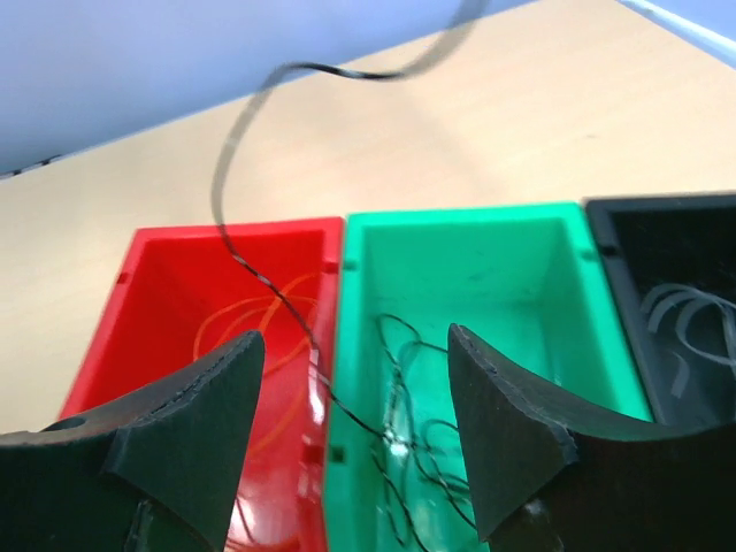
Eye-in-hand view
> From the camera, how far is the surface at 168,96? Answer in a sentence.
Seen from the camera, the surface at 168,96 lies at a depth of 485 millimeters.
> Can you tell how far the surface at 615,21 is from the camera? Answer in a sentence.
In camera coordinates, the surface at 615,21 has a depth of 458 millimeters.
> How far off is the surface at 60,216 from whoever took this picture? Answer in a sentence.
The surface at 60,216 sits 398 millimeters from the camera.
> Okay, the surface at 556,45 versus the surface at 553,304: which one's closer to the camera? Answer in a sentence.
Between the surface at 556,45 and the surface at 553,304, the one that comes first in depth is the surface at 553,304.
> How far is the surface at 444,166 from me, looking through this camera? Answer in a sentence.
Seen from the camera, the surface at 444,166 lies at a depth of 369 millimeters.
